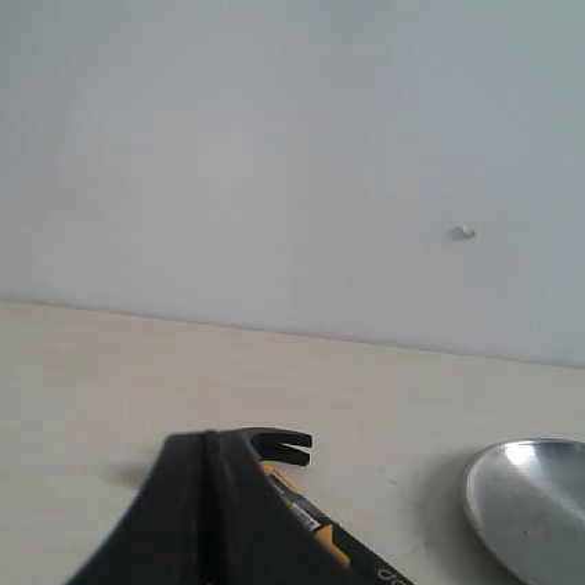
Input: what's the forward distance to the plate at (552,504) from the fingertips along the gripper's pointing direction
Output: About 293 mm
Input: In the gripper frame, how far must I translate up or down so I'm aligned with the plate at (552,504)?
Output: Down 225 mm
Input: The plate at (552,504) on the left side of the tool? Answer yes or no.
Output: No
